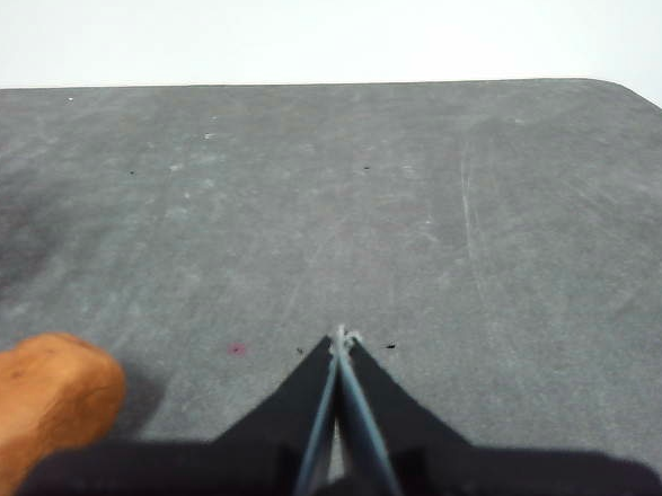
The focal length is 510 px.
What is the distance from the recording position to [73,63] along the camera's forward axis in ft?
2.329

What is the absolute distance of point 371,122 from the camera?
599mm

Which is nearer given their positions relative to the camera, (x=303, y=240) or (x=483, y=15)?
(x=303, y=240)

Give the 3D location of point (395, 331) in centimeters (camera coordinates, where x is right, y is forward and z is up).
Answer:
(3.9, 30.4, -5.1)

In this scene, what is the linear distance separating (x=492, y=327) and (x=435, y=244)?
9.3cm

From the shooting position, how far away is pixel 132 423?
10.08 inches

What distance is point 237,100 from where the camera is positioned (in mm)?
671

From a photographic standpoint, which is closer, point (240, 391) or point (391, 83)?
point (240, 391)

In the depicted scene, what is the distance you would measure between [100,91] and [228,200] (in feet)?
1.260

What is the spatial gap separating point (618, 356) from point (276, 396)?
0.847 ft

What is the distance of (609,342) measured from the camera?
29.3 centimetres

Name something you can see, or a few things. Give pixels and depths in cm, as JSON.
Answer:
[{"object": "potato", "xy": [36, 413], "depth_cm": 20.1}]

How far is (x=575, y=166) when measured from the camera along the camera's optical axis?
19.17 inches

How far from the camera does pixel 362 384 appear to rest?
100 millimetres

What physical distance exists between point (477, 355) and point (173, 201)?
0.290 metres

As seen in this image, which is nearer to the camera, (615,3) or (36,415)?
(36,415)

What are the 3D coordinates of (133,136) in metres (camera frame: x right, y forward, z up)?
(-0.217, 0.567, 0.122)

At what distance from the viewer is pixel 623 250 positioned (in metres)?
0.368
